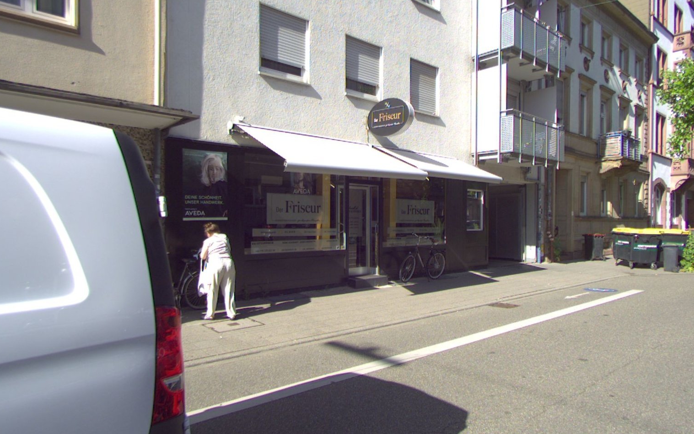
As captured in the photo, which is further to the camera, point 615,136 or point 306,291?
point 615,136

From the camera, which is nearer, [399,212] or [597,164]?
[399,212]

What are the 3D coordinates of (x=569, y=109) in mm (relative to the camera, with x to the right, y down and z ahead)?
(8717, -4059, 18179)

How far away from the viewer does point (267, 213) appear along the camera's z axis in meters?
8.78

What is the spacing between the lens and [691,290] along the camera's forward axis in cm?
1075

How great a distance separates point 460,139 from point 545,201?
5482 mm

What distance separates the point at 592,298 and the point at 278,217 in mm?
6582

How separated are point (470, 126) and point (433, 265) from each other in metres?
4.45

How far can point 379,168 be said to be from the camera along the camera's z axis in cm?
820

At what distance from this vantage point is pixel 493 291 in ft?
33.5

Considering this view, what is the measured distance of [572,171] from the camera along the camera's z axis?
18.3 meters

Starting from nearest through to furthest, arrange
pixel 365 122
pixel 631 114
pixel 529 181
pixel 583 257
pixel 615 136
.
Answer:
pixel 365 122, pixel 529 181, pixel 583 257, pixel 615 136, pixel 631 114

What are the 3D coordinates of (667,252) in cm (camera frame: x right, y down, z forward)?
(1116, 120, 1621)

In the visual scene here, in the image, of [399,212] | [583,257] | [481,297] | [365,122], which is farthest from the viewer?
[583,257]

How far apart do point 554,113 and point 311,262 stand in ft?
40.3

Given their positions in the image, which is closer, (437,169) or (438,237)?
(437,169)

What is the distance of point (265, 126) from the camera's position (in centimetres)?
852

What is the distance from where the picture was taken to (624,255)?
16.6 m

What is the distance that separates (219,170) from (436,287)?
545 cm

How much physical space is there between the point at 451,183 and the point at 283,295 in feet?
20.5

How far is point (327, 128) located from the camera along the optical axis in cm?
989

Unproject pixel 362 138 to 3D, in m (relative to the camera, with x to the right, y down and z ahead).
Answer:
(0.36, -1.76, 10.55)

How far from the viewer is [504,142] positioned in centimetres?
1283
